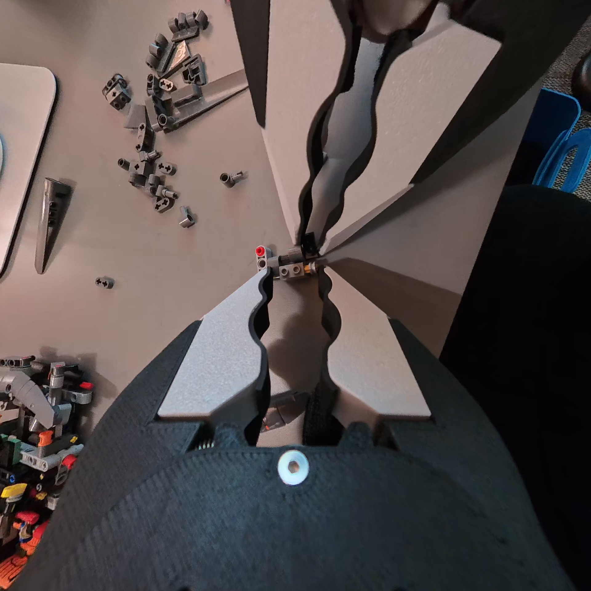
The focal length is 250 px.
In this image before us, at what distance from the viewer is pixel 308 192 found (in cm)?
12.0

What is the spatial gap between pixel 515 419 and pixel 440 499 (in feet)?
0.413

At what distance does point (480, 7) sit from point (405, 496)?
0.112 metres

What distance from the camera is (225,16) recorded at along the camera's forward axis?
188 mm

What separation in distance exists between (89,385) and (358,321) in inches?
8.83

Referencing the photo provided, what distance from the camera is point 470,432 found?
5.9cm

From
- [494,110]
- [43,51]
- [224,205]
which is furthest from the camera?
[43,51]

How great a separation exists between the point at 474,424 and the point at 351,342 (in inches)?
1.47

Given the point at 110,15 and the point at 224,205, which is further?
the point at 110,15

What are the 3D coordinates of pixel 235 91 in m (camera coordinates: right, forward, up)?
(-0.043, 0.179, 0.148)

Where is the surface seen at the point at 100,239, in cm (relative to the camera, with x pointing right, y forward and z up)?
(-16.8, 21.3, 4.8)

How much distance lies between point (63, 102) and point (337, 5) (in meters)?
0.310

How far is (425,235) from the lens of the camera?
0.138 m

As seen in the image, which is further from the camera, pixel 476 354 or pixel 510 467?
pixel 476 354

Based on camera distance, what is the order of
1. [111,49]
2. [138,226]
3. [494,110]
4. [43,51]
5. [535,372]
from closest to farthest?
[494,110]
[535,372]
[138,226]
[111,49]
[43,51]

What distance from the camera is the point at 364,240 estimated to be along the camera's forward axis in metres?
0.148

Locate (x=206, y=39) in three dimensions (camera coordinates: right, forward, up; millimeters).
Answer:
(-69, 192, 198)

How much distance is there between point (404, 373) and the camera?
0.240 ft

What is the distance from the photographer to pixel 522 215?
8.27 inches

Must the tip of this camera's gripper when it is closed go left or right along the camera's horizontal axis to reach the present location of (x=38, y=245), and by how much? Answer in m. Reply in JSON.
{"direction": "left", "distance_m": 0.237}

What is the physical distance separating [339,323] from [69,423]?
24.4cm

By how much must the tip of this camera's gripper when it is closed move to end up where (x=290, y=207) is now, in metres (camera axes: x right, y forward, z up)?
(-0.002, -0.031, 0.027)

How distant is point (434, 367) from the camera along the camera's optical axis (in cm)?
7.5

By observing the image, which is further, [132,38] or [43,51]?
[43,51]

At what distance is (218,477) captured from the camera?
0.156 ft

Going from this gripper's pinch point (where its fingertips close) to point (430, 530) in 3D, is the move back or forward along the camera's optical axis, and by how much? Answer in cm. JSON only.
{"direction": "back", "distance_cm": 11.0}

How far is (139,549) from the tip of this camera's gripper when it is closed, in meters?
0.128
